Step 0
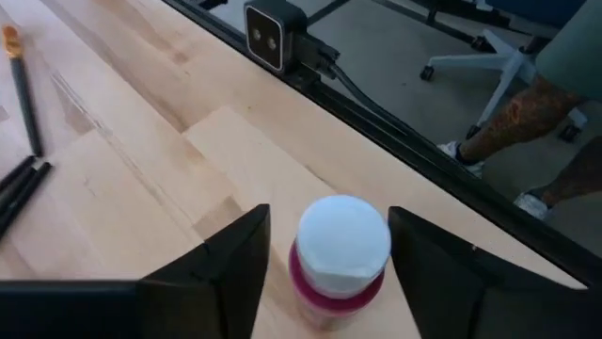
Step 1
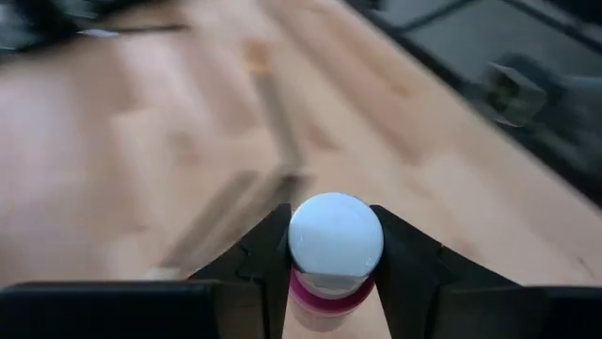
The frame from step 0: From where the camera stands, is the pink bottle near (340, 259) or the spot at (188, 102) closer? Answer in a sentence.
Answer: Of the pink bottle near (340, 259) and the spot at (188, 102), the one in front from the camera's view is the pink bottle near (340, 259).
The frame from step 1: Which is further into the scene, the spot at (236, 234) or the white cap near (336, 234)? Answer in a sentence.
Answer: From the camera's viewpoint, the farther of the spot at (236, 234) and the white cap near (336, 234) is the spot at (236, 234).
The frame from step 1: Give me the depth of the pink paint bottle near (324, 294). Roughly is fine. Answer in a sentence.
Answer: From the lens, the pink paint bottle near (324, 294) is about 9 cm away.
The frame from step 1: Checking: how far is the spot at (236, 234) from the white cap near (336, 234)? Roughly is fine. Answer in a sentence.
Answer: From the spot at (236, 234) to the white cap near (336, 234) it is 19 cm.
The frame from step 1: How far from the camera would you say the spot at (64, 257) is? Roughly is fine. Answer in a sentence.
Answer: The camera is separated from the spot at (64, 257) by 26 cm.
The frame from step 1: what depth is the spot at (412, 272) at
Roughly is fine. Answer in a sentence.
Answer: In camera coordinates, the spot at (412, 272) has a depth of 7 cm.
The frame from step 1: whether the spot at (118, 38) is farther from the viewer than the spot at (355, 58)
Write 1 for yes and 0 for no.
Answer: 1
